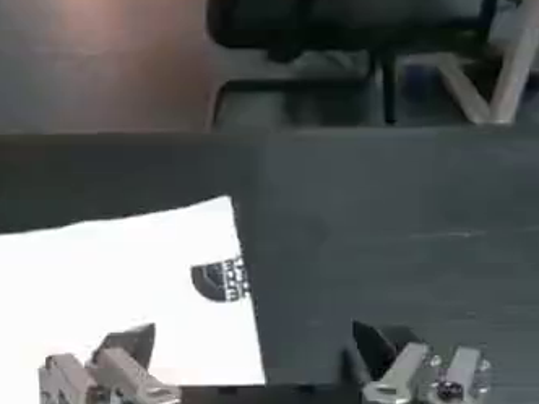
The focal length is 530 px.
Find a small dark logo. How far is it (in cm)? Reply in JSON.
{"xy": [215, 279], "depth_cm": 26.0}
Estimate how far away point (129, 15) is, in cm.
263.9
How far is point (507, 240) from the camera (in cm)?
26.5
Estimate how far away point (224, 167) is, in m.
0.326
